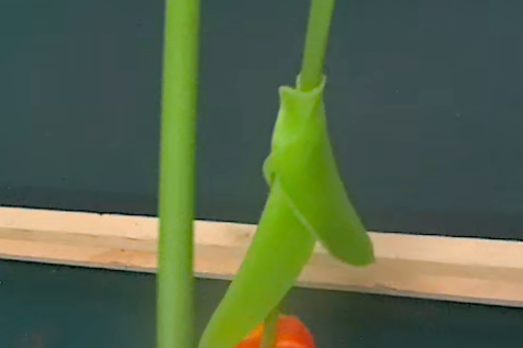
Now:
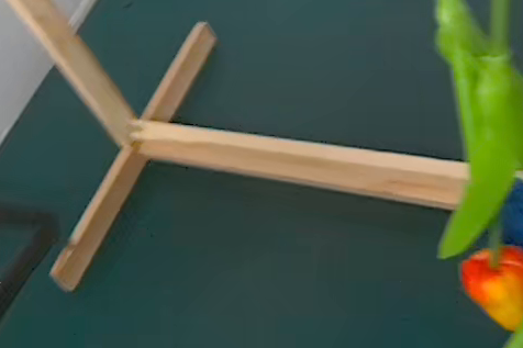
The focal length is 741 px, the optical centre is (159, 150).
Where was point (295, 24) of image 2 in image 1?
out of view
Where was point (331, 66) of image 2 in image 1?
[40, 96]
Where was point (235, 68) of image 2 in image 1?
out of view
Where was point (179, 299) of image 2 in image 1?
out of view
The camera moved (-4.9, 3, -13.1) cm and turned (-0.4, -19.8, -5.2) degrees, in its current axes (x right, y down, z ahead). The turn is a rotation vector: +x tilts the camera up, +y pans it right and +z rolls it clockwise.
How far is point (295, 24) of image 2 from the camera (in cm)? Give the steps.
In image 1: out of view, so can't triangulate
Depth: about 70.8 cm
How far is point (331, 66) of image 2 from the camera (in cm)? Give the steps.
In image 1: (40, 96)
Lens distortion: small, but non-square pixels can throw off triangulation
Depth: about 64.6 cm
